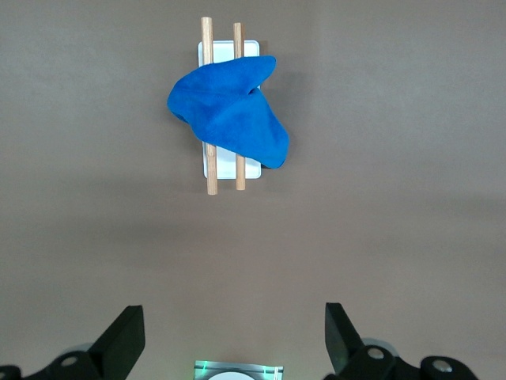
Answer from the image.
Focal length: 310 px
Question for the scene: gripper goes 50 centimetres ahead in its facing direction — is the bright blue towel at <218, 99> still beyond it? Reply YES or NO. NO
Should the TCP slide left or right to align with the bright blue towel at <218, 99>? left
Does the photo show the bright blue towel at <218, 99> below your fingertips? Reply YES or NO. NO
